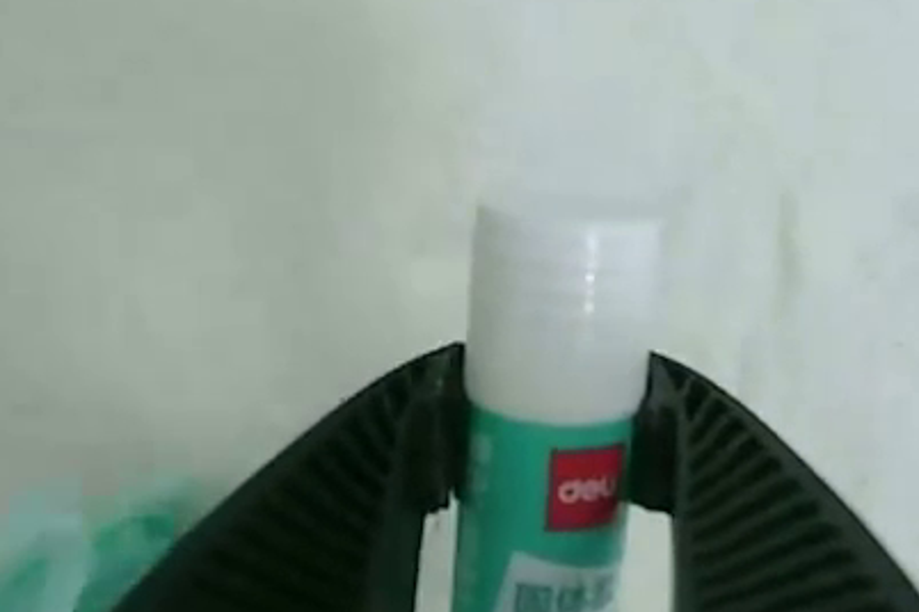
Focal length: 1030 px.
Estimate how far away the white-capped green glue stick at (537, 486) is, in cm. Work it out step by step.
True size ≈ 2.0 cm
Edges: (464, 481), (624, 492)
Size in pixels = √((624 − 464)² + (492 − 481)²) = 160 px
Depth = focal length × true size / size in pixels = 1030 × 2.0 / 160 = 12.9 cm
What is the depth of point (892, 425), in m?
0.200
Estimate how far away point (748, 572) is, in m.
0.093
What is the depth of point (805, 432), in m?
0.202
